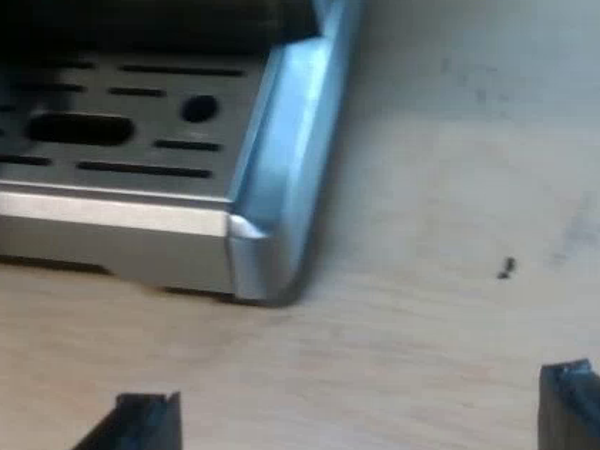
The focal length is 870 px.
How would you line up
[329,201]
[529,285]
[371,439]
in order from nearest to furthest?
[371,439] < [529,285] < [329,201]

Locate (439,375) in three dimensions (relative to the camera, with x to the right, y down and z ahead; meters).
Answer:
(0.062, 0.067, 0.383)

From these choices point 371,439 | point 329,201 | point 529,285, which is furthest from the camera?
point 329,201

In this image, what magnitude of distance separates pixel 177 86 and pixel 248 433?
0.565ft

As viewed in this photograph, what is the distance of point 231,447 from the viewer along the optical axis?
37.8 centimetres

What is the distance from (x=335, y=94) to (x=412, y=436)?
0.182 m

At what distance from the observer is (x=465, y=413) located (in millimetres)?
371

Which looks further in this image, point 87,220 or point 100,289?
point 100,289

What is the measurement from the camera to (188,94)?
42.8cm

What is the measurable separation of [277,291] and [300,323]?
0.020 metres

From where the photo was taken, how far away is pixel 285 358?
40.0cm

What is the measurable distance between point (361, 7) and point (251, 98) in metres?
0.132

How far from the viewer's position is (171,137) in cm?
41.3

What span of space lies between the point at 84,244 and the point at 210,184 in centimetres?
6.7

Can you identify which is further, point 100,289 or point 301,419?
point 100,289

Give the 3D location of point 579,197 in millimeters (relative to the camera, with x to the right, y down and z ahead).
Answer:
(139, -14, 429)

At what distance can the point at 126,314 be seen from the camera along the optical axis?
1.402 ft

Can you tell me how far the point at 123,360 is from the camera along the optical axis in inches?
16.20

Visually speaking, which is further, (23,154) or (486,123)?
(486,123)

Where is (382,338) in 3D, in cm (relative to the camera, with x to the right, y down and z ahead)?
(3.8, 5.2, 39.8)

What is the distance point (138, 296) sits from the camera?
1.417 feet

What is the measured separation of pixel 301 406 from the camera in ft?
1.262

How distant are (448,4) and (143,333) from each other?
0.269 m
